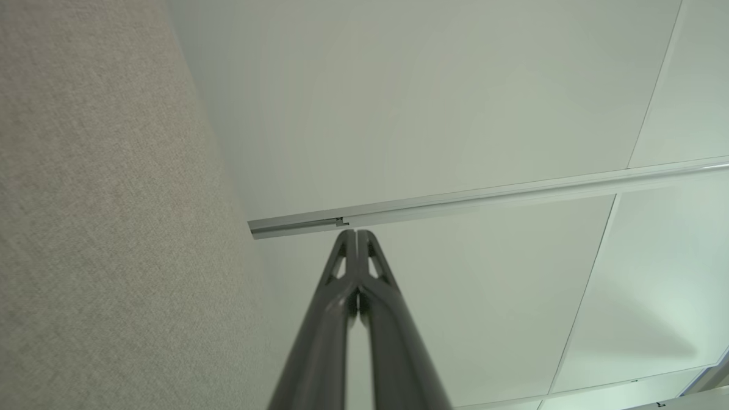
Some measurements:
Question: Which one's nearer, the spot at (154, 198) or the spot at (53, 127)?
Answer: the spot at (53, 127)

Question: Say the depth of the spot at (40, 401).
Answer: 13.2 centimeters

Question: From where this photo was taken, how far away is the spot at (175, 355)?
Answer: 22.9 centimeters

Question: From where this photo was taken, how far away is the spot at (52, 81)?
Answer: 15.5 centimeters

